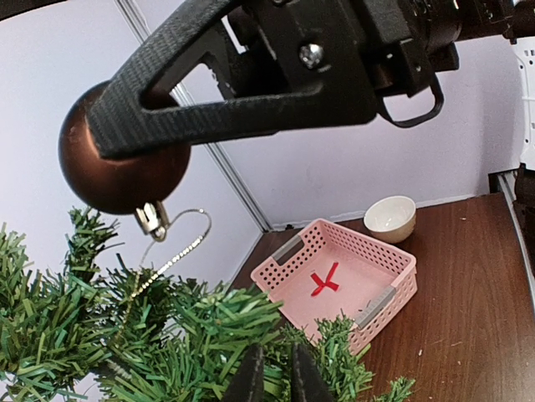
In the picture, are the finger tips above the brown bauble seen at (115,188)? No
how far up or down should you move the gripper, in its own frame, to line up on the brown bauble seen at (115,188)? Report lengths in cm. Up: 6.2 cm
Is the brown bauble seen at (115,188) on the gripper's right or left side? Left
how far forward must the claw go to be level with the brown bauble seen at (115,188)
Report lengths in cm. 0.5 cm
